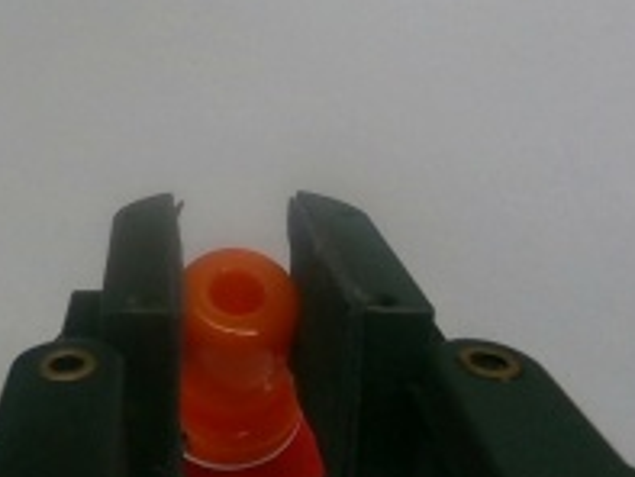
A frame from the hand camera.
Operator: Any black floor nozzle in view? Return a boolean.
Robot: false
Operator: Can you estimate how far the small orange nozzle at pixel (233,311) is from point (365,359)?
Robot: 25 millimetres
